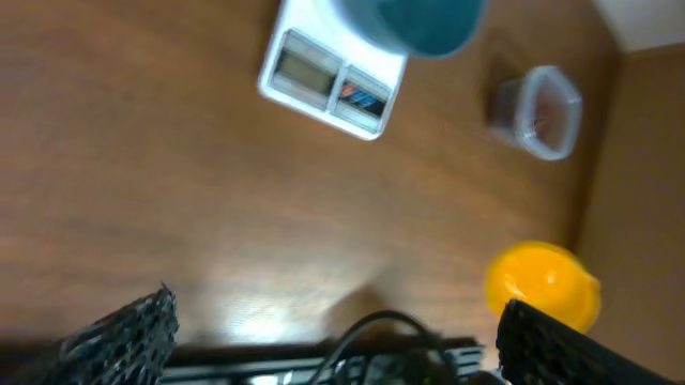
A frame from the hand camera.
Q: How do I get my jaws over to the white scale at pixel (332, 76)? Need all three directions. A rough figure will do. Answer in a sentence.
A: The three-part move needed to put the fingertips on the white scale at pixel (332, 76) is 11mm to the left, 23mm up and 298mm forward.
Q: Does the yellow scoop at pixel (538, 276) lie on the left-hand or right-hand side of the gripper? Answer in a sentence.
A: Horizontally, the yellow scoop at pixel (538, 276) is offset from the gripper to the right.
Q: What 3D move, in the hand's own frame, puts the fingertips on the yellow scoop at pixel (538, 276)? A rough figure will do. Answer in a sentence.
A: The TCP reaches the yellow scoop at pixel (538, 276) after a tool-frame translation of 139mm to the right, 88mm down and 123mm forward.
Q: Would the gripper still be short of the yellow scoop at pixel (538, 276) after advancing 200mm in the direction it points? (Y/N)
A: N
